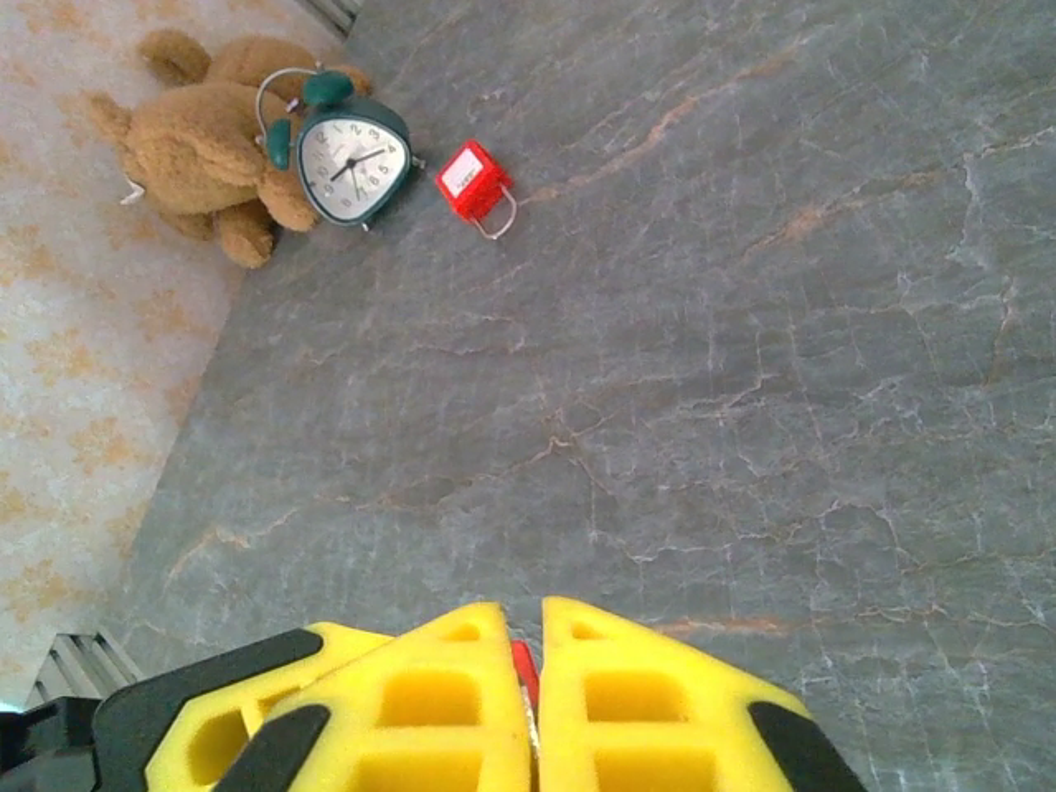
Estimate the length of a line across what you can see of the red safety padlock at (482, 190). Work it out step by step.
Physical span ≈ 3.9 cm
Edges: (458, 214), (503, 170)
Span in the image = √((503 - 458)² + (214 - 170)²) = 63 px
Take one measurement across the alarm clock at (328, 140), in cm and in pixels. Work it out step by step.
Physical span ≈ 7.3 cm
Edges: (299, 174), (367, 98)
Span in the image = √((367 - 299)² + (174 - 98)²) = 102 px
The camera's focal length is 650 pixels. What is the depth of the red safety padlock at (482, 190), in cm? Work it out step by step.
Depth = focal length · physical span / span in the image = 650 · 3.9 / 63 = 40.2 cm
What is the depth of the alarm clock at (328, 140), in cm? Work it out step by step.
Depth = focal length · physical span / span in the image = 650 · 7.3 / 102 = 46.5 cm
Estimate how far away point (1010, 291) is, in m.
0.221
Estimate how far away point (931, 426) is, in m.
0.221
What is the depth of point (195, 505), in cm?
53.2
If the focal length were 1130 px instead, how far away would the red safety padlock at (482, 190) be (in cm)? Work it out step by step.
Depth = focal length · physical span / span in the image = 1130 · 3.9 / 63 = 70.0 cm
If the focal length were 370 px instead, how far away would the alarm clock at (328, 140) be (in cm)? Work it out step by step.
Depth = focal length · physical span / span in the image = 370 · 7.3 / 102 = 26.5 cm
